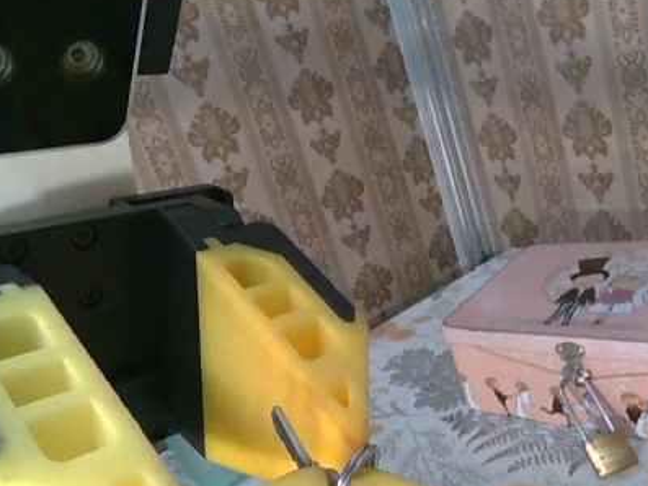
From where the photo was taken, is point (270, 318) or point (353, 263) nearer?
point (270, 318)

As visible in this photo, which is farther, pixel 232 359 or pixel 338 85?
pixel 338 85

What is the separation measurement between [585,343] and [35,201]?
407 mm

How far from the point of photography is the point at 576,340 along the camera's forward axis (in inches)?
18.17

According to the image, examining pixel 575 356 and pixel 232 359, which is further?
pixel 575 356

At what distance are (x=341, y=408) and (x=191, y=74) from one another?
688mm

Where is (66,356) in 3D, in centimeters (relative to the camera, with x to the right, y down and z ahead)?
(-4.6, 2.0, 11.3)

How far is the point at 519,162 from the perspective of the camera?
851 millimetres

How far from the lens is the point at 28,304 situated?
12.0 cm

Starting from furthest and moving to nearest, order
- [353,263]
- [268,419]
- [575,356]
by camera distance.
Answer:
[353,263] > [575,356] > [268,419]

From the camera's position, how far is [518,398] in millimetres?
524

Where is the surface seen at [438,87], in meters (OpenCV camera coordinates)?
(0.159, -0.216, 0.892)

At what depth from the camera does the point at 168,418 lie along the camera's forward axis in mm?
175

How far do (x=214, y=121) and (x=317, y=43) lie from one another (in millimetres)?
176

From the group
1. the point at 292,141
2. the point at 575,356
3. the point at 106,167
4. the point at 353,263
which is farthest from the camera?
the point at 353,263

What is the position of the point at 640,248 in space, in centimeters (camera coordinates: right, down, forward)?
(28.3, 0.5, 56.5)

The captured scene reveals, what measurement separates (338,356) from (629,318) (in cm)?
40.0

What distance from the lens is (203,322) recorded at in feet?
0.494

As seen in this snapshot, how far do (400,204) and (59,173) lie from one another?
780 mm

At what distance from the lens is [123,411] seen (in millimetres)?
106

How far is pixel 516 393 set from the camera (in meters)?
0.523

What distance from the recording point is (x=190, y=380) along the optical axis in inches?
6.47

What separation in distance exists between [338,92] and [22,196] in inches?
28.64
